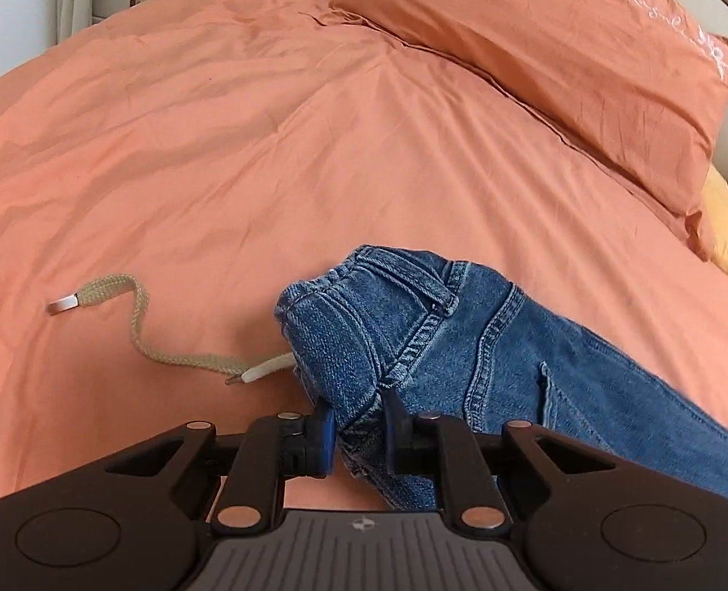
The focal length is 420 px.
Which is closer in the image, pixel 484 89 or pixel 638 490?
pixel 638 490

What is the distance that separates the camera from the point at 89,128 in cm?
25.2

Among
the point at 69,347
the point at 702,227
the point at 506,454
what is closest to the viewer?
the point at 506,454

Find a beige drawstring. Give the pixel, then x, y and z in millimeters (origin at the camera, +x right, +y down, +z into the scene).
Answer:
(137, 328), at (-125, 18, 200)

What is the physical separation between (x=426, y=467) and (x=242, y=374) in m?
0.136

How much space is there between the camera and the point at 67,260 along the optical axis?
200mm

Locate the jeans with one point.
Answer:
[471, 348]

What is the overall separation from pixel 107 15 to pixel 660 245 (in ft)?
3.780

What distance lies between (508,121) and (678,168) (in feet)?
0.865

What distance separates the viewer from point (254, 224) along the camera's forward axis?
0.260m

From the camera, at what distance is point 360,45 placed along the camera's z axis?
1.449ft

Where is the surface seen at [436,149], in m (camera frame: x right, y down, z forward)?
(0.069, -0.139, 0.367)

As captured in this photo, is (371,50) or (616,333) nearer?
(616,333)

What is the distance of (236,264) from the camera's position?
0.242m

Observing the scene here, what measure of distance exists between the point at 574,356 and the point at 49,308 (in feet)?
1.065

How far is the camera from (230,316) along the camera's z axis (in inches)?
8.81

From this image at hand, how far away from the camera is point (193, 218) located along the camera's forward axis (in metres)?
0.246

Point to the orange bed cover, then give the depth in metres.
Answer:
(193, 148), 0.273 metres

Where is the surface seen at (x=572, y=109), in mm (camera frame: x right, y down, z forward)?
(272, -243, 443)

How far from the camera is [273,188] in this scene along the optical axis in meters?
0.280
